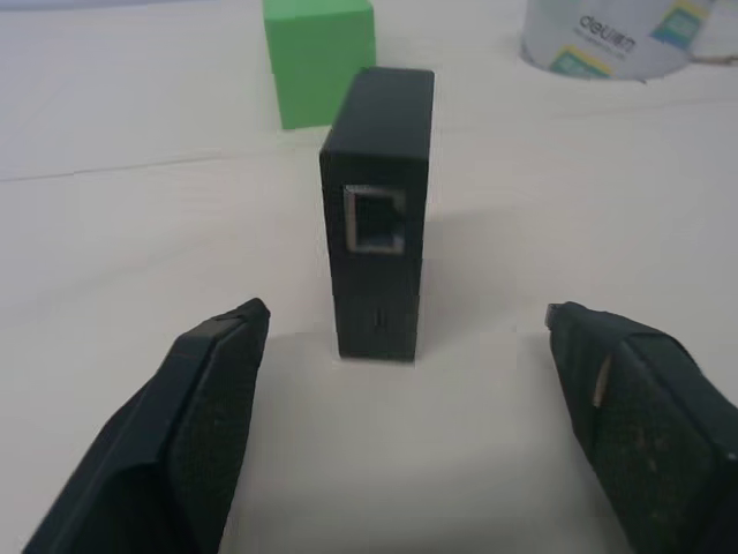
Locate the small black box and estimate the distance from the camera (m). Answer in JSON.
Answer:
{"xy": [378, 214], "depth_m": 0.087}

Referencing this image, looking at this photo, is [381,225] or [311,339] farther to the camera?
[311,339]

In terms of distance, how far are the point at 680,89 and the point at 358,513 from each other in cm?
26.2

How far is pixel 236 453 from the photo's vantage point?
78mm

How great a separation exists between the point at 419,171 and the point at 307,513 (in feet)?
0.219

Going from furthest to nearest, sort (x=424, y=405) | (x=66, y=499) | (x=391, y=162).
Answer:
(x=424, y=405) > (x=391, y=162) > (x=66, y=499)

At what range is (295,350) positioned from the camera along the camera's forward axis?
4.50 inches

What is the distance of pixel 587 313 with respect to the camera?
89 mm

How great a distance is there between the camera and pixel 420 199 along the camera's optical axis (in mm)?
83

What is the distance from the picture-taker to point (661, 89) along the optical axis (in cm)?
23.4

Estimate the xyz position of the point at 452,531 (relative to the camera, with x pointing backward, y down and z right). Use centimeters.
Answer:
(-8.2, 4.6, 1.5)

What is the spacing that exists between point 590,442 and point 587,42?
228mm

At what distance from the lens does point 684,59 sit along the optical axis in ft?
0.812

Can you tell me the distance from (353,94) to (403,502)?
86 millimetres

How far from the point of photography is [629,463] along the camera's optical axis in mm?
69

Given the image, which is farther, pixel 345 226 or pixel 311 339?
pixel 311 339

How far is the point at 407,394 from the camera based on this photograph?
0.341 ft

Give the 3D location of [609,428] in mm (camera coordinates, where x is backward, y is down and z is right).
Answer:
(-75, 25, 40)
